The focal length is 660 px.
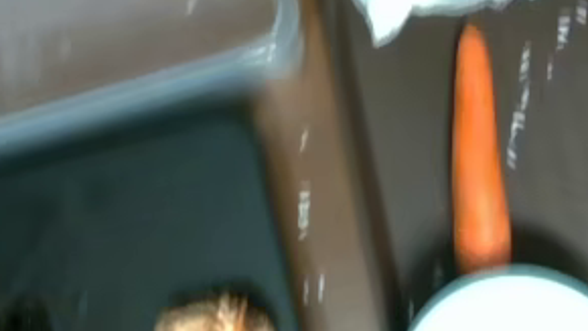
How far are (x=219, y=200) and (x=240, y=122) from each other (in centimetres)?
4.6

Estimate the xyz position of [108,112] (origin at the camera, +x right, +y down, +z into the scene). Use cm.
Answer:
(-9.5, -2.8, 34.5)

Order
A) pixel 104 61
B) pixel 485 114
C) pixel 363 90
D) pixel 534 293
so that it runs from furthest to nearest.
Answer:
pixel 104 61 → pixel 363 90 → pixel 485 114 → pixel 534 293

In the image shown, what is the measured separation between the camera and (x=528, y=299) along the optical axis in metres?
0.325

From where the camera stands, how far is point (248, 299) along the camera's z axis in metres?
0.387

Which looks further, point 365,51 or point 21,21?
point 21,21

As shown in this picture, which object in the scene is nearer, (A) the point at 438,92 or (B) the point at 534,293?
(B) the point at 534,293

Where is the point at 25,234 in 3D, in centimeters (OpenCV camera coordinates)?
(-16.2, 4.1, 41.6)

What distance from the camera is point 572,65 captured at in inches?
14.12

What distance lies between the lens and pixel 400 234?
0.374m

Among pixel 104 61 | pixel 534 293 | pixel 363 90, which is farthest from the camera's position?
pixel 104 61

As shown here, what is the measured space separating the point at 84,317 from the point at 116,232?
2.06 inches

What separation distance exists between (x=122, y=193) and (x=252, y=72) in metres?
0.122

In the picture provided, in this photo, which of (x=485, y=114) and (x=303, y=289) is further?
(x=303, y=289)

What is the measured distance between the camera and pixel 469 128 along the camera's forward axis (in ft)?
1.152

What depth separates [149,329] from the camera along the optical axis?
398 millimetres

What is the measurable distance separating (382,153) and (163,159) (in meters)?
0.130

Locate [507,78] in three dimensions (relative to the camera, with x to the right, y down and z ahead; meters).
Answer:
(0.122, -0.050, 0.365)

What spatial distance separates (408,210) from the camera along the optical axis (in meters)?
0.373

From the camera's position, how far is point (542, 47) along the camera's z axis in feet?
1.189

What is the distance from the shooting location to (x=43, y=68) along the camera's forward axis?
0.421 meters

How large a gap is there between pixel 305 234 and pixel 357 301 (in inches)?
1.86
